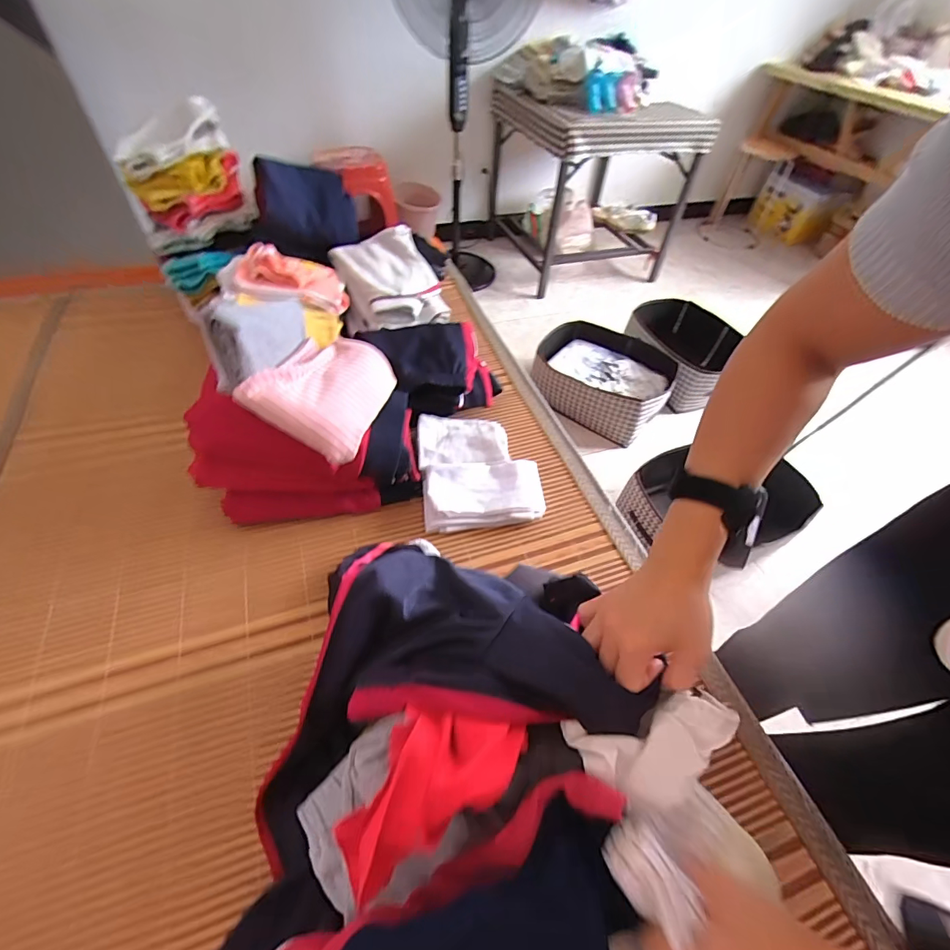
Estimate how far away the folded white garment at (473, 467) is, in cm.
71.3
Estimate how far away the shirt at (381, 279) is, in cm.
91.4
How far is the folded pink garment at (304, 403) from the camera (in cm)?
60.3
